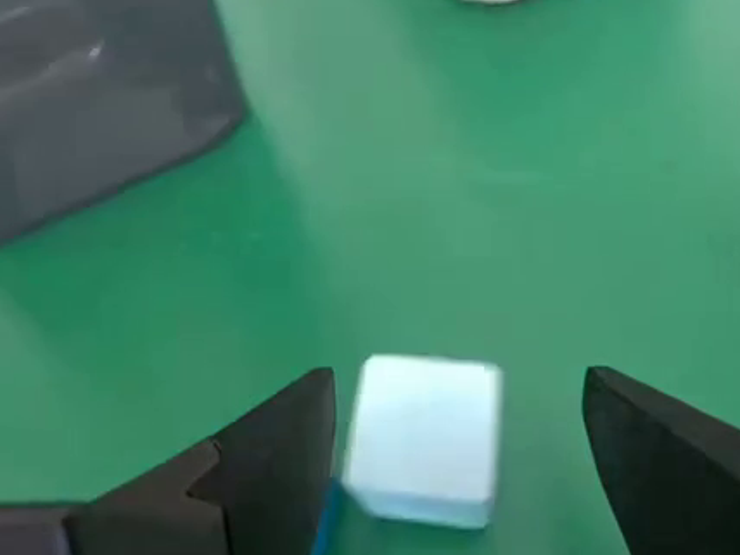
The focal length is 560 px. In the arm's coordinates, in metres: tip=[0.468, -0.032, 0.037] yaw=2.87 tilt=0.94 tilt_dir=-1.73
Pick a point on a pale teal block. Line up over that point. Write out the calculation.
Pale teal block: pixel (424, 438)
Going straight down, the gripper lands at: (458, 403)
Error right in the image ≈ -0.007 m
Error up in the image ≈ -0.007 m
Image right, in the arm's axes = (cos(yaw), sin(yaw)) = (cos(2.87), sin(2.87)) = (-0.963, 0.268)
Image up, in the arm's axes = (-sin(yaw), cos(yaw)) = (-0.268, -0.963)
Move = error right × image right + error up × image up = -0.007 × (-0.963, 0.268) + (-0.007) × (-0.268, -0.963) = (0.009, 0.005) m
Target = tip + move = (0.468, -0.032) + (0.009, 0.005) = (0.477, -0.027) m
Length of the move = √(0.009² + 0.005²) = 0.010 m
Lined up already (within 0.02 m)? 0.010 < 0.02, so yes
